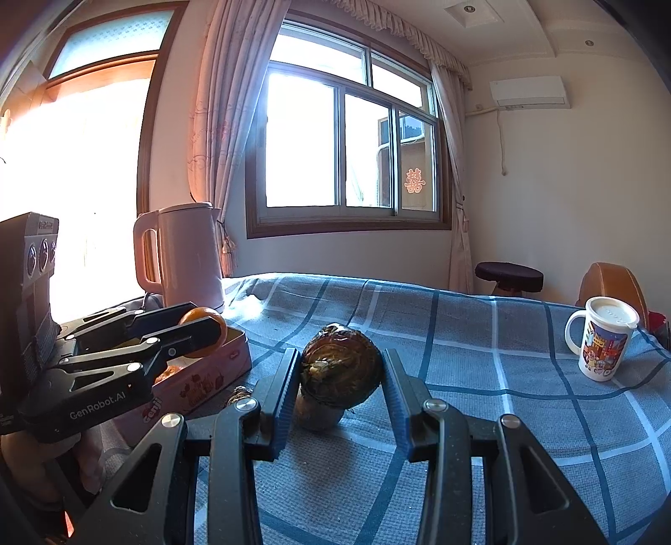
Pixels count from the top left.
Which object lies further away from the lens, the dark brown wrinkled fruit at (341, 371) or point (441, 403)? That's the dark brown wrinkled fruit at (341, 371).
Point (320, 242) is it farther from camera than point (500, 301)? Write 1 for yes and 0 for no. 1
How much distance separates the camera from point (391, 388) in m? 0.091 meters, roughly.
